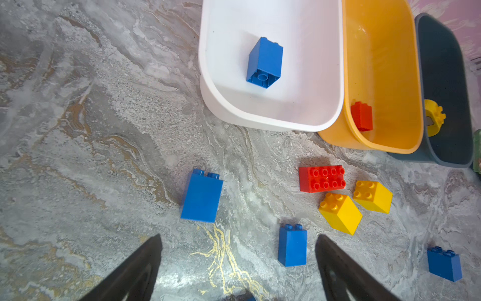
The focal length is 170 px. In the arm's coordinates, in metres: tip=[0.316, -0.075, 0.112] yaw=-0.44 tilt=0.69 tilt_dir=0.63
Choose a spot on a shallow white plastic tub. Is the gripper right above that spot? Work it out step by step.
Shallow white plastic tub: at (299, 103)
Spot straight below the gripper: (209, 215)
Gap right in the image ≈ 0.132 m
Gap up in the image ≈ 0.126 m
Image right, in the arm's axes = (cos(yaw), sin(yaw)) = (cos(-0.44), sin(-0.44)) = (0.905, -0.426)
Image up, in the arm's axes = (-sin(yaw), cos(yaw)) = (0.426, 0.905)
Move = gap right × image right + gap up × image up = 0.132 × (0.905, -0.426) + 0.126 × (0.426, 0.905) = (0.173, 0.058) m
Target = tip + move = (0.316, -0.075) + (0.173, 0.058) = (0.489, -0.017) m
Distance to move = √(0.173² + 0.058²) = 0.182 m
Lined up (within 0.02 m)? 0.182 ≥ 0.02, so no
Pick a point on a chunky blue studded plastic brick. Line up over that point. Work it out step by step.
Chunky blue studded plastic brick: at (293, 236)
Spot straight below the gripper: (209, 215)
Gap right in the image ≈ 0.109 m
Gap up in the image ≈ -0.037 m
Image right, in the arm's axes = (cos(yaw), sin(yaw)) = (cos(-0.44), sin(-0.44)) = (0.905, -0.426)
Image up, in the arm's axes = (-sin(yaw), cos(yaw)) = (0.426, 0.905)
Move = gap right × image right + gap up × image up = 0.109 × (0.905, -0.426) + (-0.037) × (0.426, 0.905) = (0.083, -0.080) m
Target = tip + move = (0.316, -0.075) + (0.083, -0.080) = (0.399, -0.155) m
Distance to move = √(0.083² + (-0.080)²) = 0.115 m
Already lined up (within 0.02 m)? 0.115 ≥ 0.02, so no
